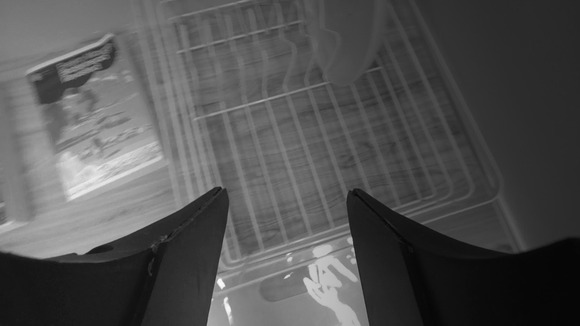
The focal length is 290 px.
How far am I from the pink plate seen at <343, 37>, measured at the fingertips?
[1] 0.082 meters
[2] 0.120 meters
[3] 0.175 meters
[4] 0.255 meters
4
